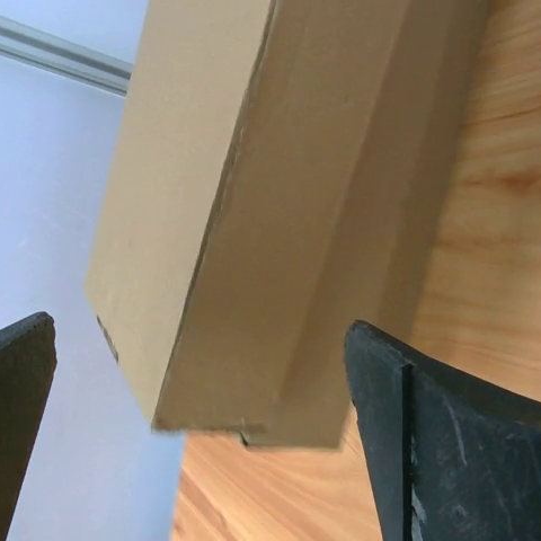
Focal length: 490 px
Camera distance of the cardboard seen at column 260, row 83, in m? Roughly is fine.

0.19

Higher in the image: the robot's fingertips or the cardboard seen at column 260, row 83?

the cardboard seen at column 260, row 83

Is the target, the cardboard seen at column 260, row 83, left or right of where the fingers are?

right

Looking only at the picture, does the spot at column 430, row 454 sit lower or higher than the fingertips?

lower

